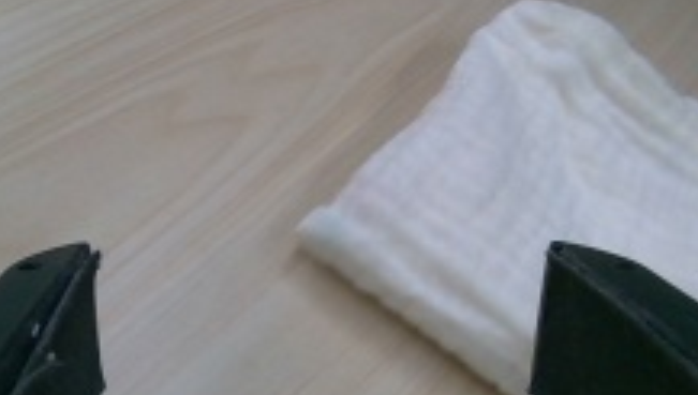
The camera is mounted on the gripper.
From the lens, point [532, 171] is about twenty-three centimetres away.
The estimated depth of point [184, 329] from the camera is eighteen centimetres.
Measured from the camera, point [146, 207] is nineteen centimetres away.
